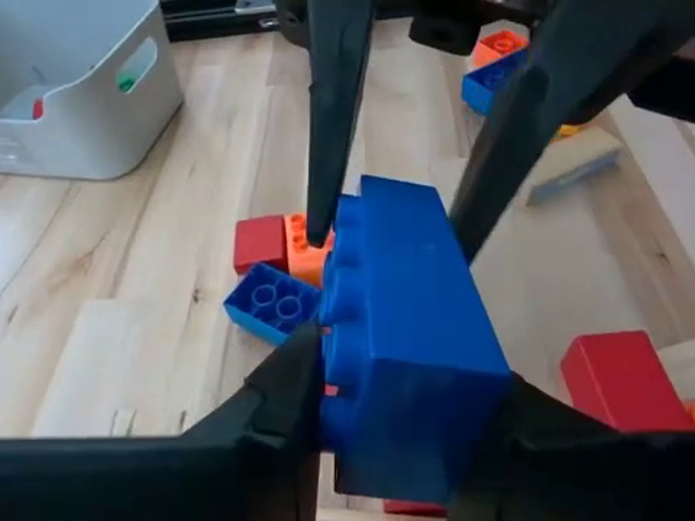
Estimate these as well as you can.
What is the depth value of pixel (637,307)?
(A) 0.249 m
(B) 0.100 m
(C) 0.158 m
(A)
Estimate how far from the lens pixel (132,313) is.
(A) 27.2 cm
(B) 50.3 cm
(A)
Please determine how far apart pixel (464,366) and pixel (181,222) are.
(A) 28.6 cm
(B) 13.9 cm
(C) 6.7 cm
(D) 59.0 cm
(A)
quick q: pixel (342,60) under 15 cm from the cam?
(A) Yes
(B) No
(A)
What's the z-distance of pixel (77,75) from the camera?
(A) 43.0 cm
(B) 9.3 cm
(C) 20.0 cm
(A)
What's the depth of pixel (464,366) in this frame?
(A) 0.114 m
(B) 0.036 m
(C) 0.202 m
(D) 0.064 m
(D)
